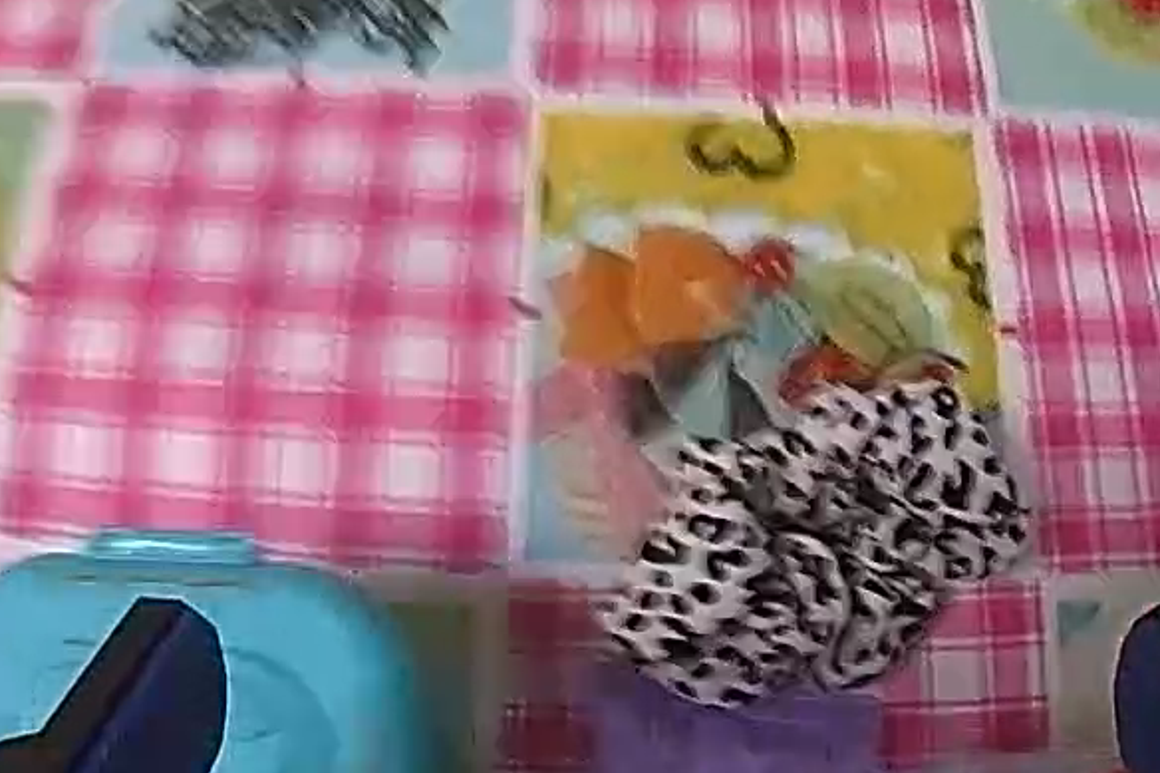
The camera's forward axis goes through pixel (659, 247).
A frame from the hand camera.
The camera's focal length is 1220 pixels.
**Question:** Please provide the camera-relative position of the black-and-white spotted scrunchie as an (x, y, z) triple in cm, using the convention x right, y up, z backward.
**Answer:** (2.9, -5.0, -23.7)

